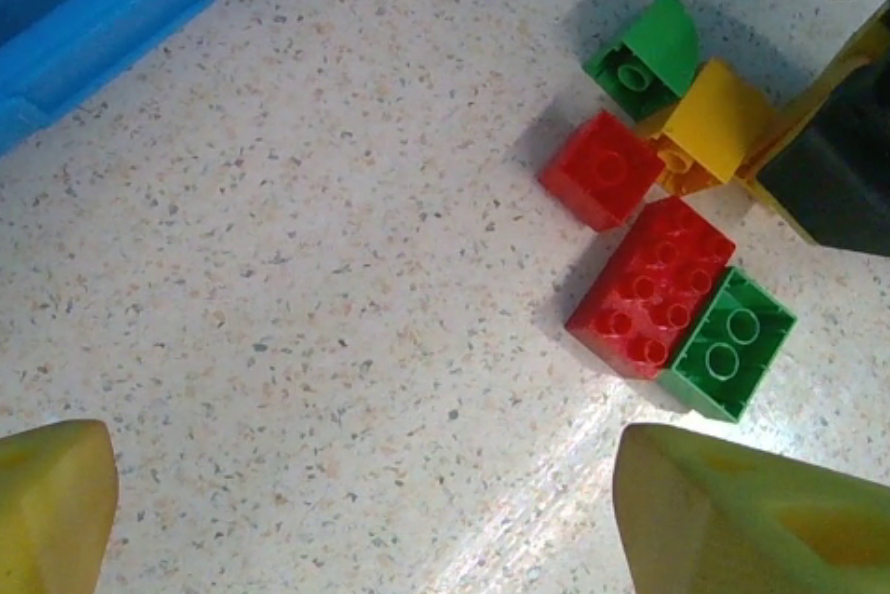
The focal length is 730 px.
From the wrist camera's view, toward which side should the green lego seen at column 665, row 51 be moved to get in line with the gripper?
left
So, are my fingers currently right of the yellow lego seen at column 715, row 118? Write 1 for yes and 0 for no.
0
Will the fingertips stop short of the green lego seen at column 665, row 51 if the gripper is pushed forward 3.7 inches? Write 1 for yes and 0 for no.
1
